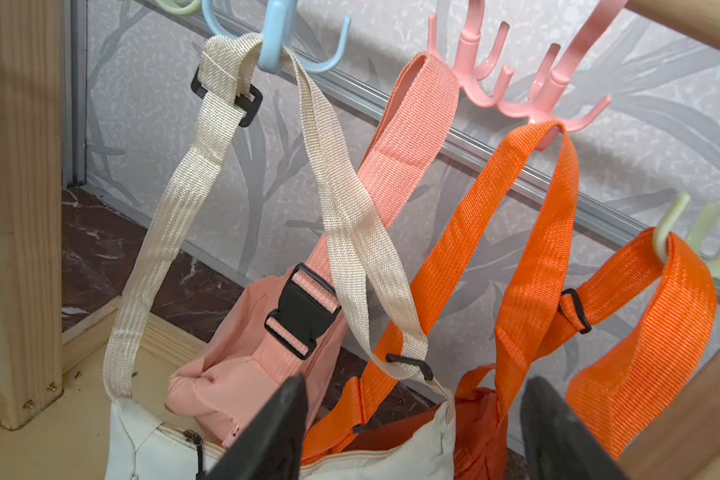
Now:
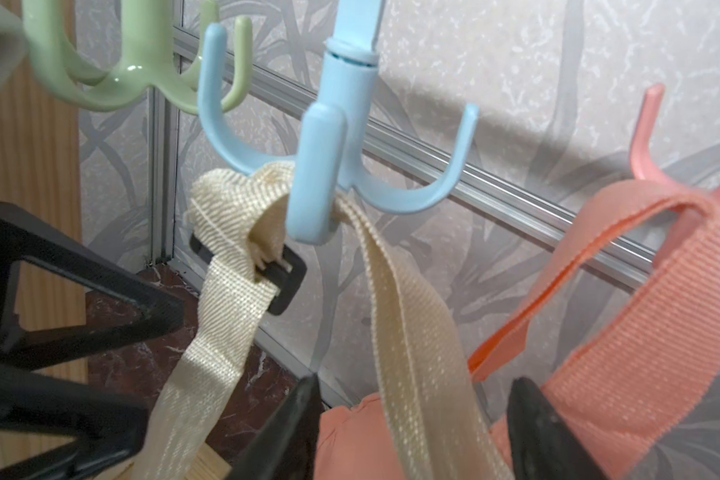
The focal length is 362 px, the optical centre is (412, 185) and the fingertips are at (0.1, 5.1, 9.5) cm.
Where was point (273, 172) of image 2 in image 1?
[250, 36]
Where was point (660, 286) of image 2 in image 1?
[416, 93]
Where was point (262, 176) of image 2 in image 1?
[246, 37]
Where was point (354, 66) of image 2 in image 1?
out of view
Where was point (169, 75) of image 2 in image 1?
out of view
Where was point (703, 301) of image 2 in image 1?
[432, 93]
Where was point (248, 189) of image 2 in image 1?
[239, 42]
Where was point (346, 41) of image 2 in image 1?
out of view
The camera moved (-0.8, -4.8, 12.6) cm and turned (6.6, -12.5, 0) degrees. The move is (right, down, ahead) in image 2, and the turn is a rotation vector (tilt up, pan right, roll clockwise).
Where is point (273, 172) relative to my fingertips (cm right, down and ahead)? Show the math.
Same point in image 1: (250, 36)
Lens distortion: small, but non-square pixels can throw off triangulation
Estimated depth ≈ 10.0 cm
Right of the camera = (x - centre x) · depth / focal length = (273 - 412) · 10.0 / 362 = -3.8 cm
Down from the camera = (y - centre y) · depth / focal length = (172 - 185) · 10.0 / 362 = -0.4 cm
From the fingertips = (right, down, depth) - fingertips = (-3.8, -0.4, 10.0) - (0.1, 5.1, 9.5) = (-3.9, -5.5, 0.5) cm
Between the fingers? no
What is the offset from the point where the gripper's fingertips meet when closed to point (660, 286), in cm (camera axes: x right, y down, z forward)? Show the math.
Same point in image 1: (416, 93)
Lens distortion: small
With the camera's turn undone = (416, 93) rotated by (-6.6, 12.5, 0) degrees = (496, 135)
Parallax in x = 496 - 660 = -164 px
Pixels from centre = 496 - 412 = 84 px
Depth = (focal length · move right - pixels from centre · move ahead) / parallax = (362 · (-0.8) - 84 · 12.6) / (-164) = (-289.6 - 1058.4) / (-164) = -1348 / (-164) = 8.2 cm
Right of the camera ≈ 5.7 cm
Down from the camera ≈ 2.1 cm
From the fingertips = (right, down, depth) - fingertips = (5.7, 2.1, 8.2) - (0.1, 5.1, 9.5) = (5.6, -3.0, -1.3) cm
Between the fingers? no
